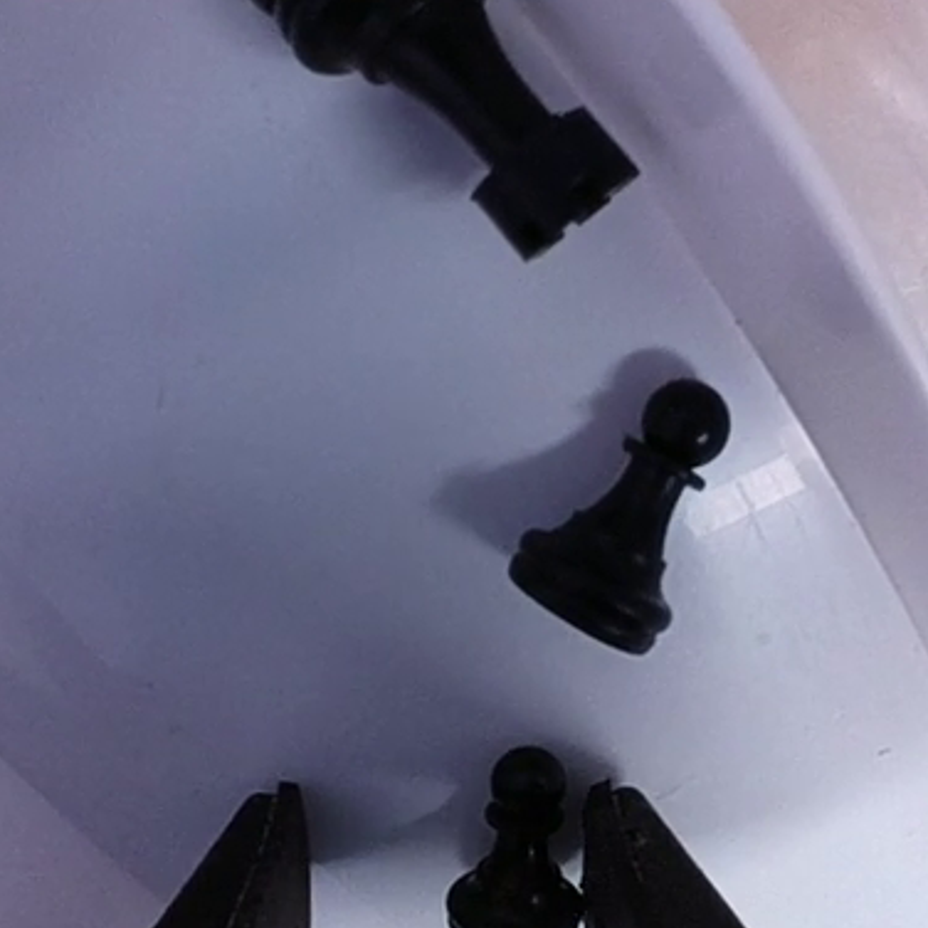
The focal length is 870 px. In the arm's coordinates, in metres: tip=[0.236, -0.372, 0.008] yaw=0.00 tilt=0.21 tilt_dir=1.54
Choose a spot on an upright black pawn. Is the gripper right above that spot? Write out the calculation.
Upright black pawn: at (517, 882)
Where the gripper would land: (442, 825)
Gap right in the picture ≈ 0.008 m
Gap up in the picture ≈ -0.004 m
Picture right, in the arm's axes = (cos(yaw), sin(yaw)) = (cos(0.00), sin(0.00)) = (1.000, 0.000)
Picture up, in the arm's axes = (-sin(yaw), cos(yaw)) = (0.000, 1.000)
Move = gap right * picture right + gap up * picture up = 0.008 * (1.000, 0.000) + (-0.004) * (0.000, 1.000) = (0.008, -0.004) m
Goal = tip + move = (0.236, -0.372) + (0.008, -0.004) = (0.244, -0.376) m
Distance to move = sqrt(0.008^2 + (-0.004)^2) = 0.009 m
Lined up (within 0.02 m)? 0.009 < 0.02, so yes
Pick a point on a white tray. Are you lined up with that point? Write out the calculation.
White tray: at (11, 373)
Where the gripper would land: (442, 825)
Gap right in the picture ≈ -0.042 m
Gap up in the picture ≈ 0.056 m
Picture right, in the arm's axes = (cos(yaw), sin(yaw)) = (cos(0.00), sin(0.00)) = (1.000, 0.000)
Picture up, in the arm's axes = (-sin(yaw), cos(yaw)) = (0.000, 1.000)
Move = gap right * picture right + gap up * picture up = -0.042 * (1.000, 0.000) + 0.056 * (0.000, 1.000) = (-0.042, 0.056) m
Goal = tip + move = (0.236, -0.372) + (-0.042, 0.056) = (0.194, -0.316) m
Distance to move = sqrt((-0.042)^2 + 0.056^2) = 0.070 m
Lined up (within 0.02 m)? 0.070 >= 0.02, so no
